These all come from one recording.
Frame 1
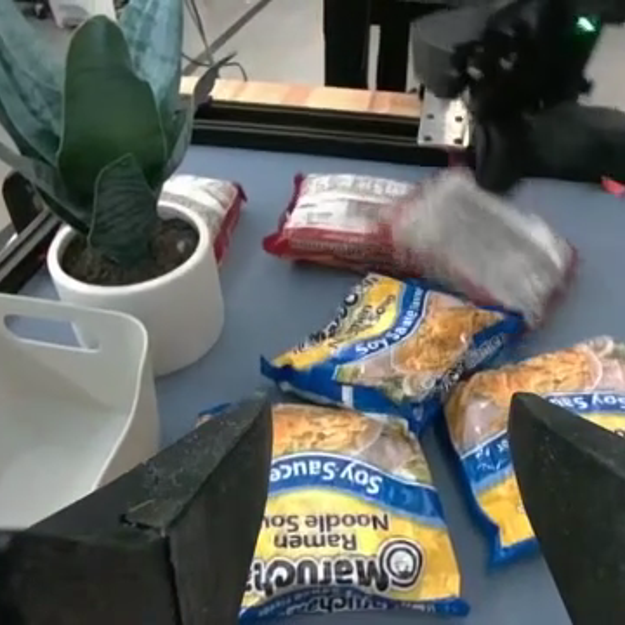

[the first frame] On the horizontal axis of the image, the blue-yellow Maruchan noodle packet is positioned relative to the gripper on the right.
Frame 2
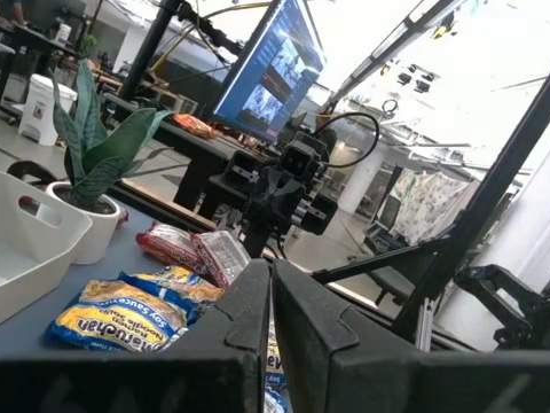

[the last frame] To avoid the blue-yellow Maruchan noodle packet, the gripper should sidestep right.
